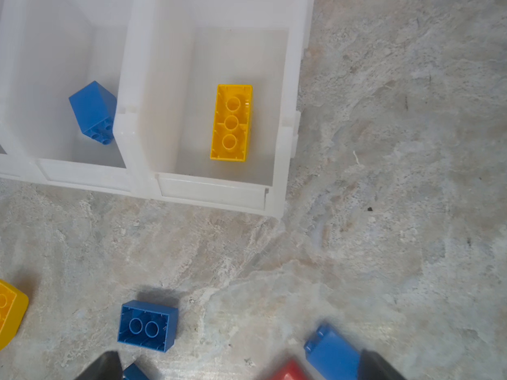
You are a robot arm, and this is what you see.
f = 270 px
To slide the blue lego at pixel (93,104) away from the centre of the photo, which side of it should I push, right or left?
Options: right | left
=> right
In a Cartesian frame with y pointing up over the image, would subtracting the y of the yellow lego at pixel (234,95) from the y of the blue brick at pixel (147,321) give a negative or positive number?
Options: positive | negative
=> negative
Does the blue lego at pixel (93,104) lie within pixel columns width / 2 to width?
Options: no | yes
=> no
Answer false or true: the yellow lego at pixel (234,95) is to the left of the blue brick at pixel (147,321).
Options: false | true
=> false
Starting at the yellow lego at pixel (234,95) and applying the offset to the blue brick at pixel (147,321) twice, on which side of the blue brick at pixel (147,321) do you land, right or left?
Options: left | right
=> left
